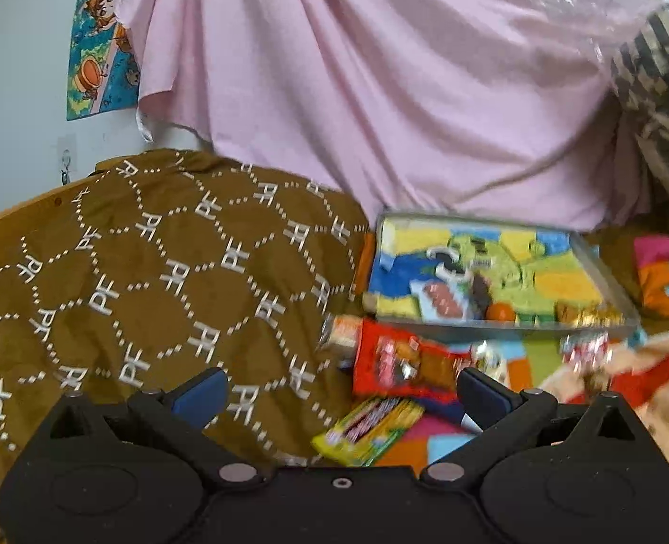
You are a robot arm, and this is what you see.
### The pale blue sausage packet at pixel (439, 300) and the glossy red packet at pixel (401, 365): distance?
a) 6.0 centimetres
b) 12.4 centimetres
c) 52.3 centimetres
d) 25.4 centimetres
b

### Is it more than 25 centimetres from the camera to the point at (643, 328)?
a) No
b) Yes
b

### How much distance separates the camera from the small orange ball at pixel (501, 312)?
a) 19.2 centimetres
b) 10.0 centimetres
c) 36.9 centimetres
c

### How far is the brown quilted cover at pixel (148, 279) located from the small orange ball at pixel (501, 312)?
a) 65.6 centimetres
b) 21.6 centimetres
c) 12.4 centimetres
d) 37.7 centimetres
d

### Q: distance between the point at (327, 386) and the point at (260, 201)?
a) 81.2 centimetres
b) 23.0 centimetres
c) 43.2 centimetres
b

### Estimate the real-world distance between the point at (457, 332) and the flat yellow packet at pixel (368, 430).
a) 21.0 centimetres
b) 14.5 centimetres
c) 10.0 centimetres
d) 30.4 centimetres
b

